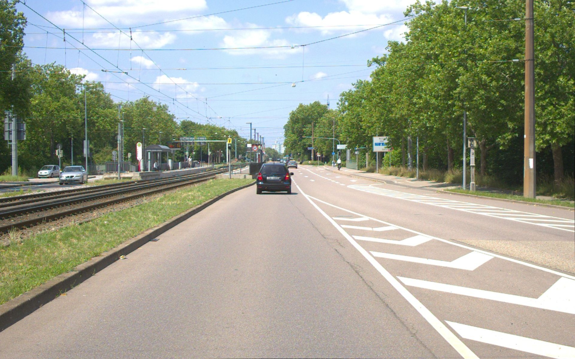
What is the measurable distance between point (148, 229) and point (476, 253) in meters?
6.44

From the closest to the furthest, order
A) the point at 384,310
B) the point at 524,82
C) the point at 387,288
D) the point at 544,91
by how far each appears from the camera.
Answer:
1. the point at 384,310
2. the point at 387,288
3. the point at 544,91
4. the point at 524,82

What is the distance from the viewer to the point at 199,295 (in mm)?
11892

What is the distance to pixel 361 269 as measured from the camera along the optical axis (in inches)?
591

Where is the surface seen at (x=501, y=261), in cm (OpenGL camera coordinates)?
(353, -139, -1676)

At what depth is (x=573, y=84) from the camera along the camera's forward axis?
164 ft

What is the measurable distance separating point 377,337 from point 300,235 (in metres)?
12.8

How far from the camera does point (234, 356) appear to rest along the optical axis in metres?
8.20

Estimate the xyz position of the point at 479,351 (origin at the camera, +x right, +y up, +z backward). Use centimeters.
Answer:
(160, -145, -851)

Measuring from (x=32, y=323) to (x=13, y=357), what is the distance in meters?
1.72

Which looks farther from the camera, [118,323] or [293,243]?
[293,243]

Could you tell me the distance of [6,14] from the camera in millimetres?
68450

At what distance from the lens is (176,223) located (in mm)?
23638

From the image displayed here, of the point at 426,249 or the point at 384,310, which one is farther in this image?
the point at 426,249

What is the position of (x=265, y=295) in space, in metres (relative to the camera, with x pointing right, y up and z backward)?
(-0.23, -1.39, -12.00)

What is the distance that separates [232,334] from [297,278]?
4598 millimetres

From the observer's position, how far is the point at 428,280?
1372cm

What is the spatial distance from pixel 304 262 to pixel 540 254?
4783 mm

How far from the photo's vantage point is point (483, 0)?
190 feet

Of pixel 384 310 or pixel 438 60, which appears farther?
pixel 438 60

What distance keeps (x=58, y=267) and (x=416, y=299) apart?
15.5 feet

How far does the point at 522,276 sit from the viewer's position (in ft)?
47.5

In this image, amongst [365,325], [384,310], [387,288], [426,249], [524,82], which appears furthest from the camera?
[524,82]
